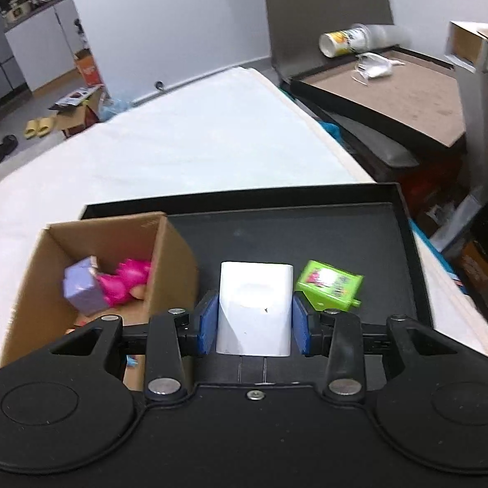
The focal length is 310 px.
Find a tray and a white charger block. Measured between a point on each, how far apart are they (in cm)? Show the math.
Tray: pixel (289, 228), depth ~ 32.8 cm
White charger block: pixel (254, 308), depth ~ 12.1 cm
Difference across the image ~ 4.7 cm
Depth difference = 32.8 - 12.1 = 20.7 cm
Distance = sqrt(difference across the image**2 + depth difference**2) = sqrt(4.7**2 + 20.7**2) = 21.2 cm
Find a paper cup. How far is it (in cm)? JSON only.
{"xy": [346, 40], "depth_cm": 58.5}
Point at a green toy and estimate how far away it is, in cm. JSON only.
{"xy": [330, 284], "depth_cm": 24.0}
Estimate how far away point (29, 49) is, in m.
1.591
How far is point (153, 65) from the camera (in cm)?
125.6
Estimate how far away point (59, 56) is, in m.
1.772
